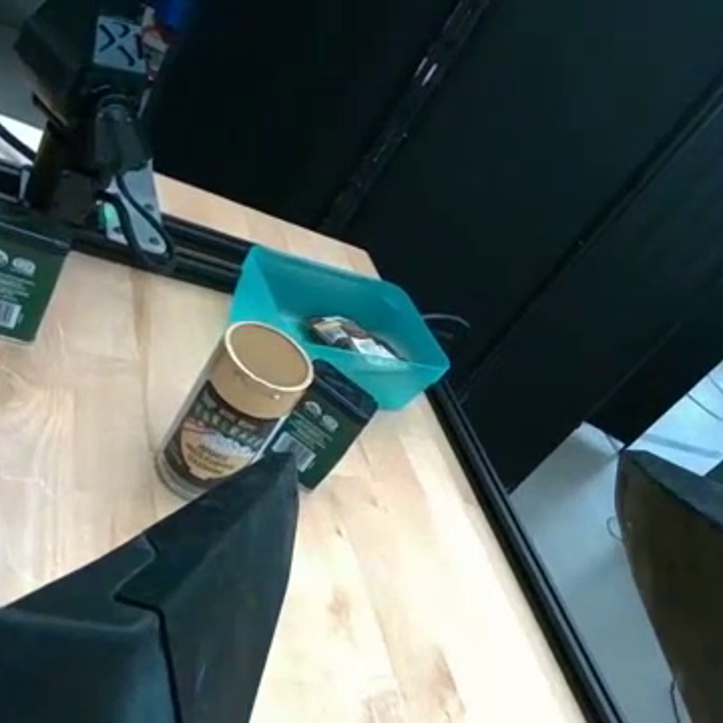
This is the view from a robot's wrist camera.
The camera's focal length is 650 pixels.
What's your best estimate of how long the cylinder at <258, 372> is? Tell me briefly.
Around 4.8 inches, longest side.
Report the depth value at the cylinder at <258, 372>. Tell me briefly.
Close to 15.4 inches.
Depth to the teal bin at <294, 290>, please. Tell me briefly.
24.5 inches.
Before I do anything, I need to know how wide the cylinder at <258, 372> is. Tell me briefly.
That'd be about 2.1 inches.
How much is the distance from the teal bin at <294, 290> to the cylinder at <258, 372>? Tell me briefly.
Roughly 9.6 inches in a straight line.
